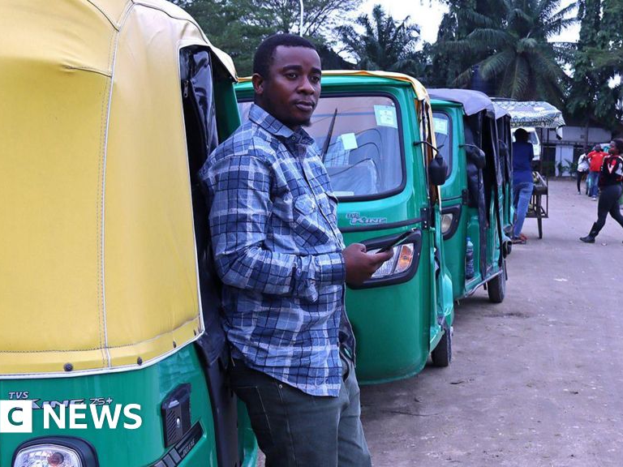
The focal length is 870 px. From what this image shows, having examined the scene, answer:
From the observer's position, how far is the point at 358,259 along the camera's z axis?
2511 mm

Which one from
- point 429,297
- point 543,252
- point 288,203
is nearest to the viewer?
point 288,203

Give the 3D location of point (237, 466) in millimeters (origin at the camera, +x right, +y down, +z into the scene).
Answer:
(-237, 745, 2784)

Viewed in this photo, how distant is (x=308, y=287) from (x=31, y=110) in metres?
0.90

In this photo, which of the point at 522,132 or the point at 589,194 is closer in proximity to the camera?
the point at 522,132

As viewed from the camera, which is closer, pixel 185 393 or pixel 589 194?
pixel 185 393

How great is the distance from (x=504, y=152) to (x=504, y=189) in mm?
470

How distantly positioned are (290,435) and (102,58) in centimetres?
122

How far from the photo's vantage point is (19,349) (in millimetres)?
1888

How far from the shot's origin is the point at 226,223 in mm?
2411

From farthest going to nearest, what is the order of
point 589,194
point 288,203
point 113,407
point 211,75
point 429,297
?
1. point 589,194
2. point 429,297
3. point 211,75
4. point 288,203
5. point 113,407

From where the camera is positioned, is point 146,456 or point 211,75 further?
point 211,75

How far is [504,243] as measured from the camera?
9365 millimetres

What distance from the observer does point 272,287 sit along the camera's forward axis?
2387 mm

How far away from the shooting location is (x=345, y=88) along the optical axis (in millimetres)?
5284

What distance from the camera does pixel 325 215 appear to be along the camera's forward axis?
257 centimetres

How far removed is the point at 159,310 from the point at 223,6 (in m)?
31.7

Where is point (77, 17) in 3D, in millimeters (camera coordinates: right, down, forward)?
(-523, -483, 1950)

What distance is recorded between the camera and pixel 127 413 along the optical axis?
196cm

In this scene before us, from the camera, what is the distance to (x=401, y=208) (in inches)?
194

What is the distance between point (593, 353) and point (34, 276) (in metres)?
5.97

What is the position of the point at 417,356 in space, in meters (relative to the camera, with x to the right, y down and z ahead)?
(0.61, 0.71, 5.04)

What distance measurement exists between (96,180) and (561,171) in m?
48.0
